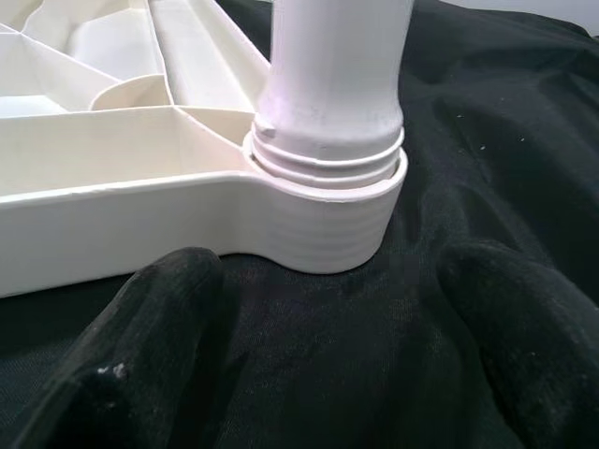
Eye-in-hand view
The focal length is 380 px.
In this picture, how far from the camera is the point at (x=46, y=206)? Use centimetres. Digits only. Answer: 8.4
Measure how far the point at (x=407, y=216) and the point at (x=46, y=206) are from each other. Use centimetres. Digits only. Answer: 11.2
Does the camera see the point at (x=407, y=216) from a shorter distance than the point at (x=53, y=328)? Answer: No.
